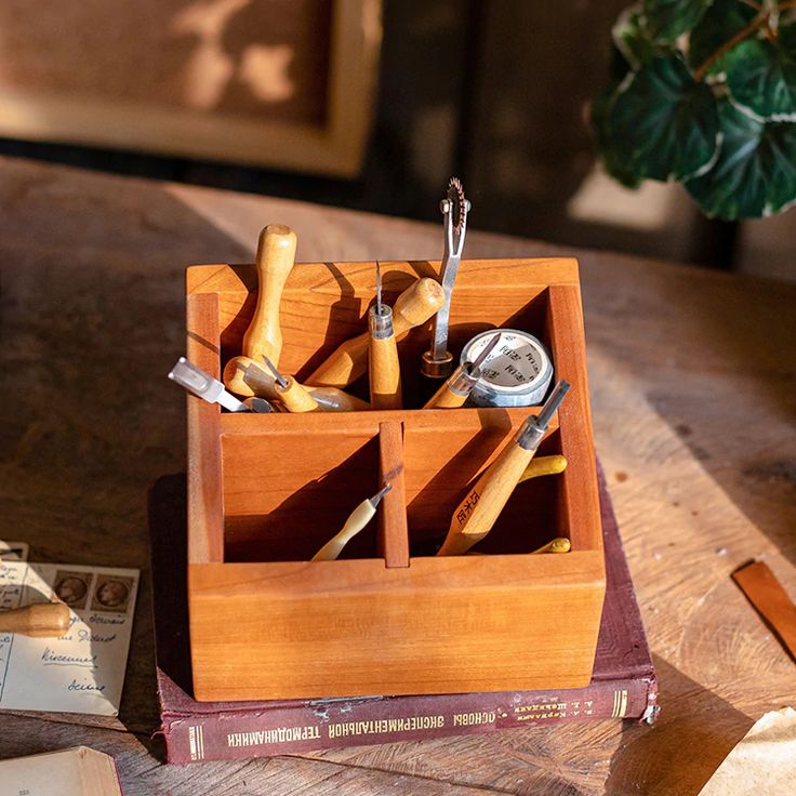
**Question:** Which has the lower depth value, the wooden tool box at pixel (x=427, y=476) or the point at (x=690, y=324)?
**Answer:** The wooden tool box at pixel (x=427, y=476).

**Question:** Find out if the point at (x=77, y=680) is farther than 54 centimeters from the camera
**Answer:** Yes.

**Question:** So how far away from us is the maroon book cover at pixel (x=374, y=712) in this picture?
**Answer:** 80.2 centimeters.

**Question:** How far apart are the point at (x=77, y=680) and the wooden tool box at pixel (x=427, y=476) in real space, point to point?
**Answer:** 19.1 centimeters.

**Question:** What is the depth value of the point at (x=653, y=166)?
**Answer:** 99.6 centimeters.

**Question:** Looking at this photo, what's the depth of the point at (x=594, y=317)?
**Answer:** 102.0 centimeters.

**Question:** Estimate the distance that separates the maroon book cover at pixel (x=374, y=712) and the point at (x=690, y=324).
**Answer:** 33.0 centimeters.

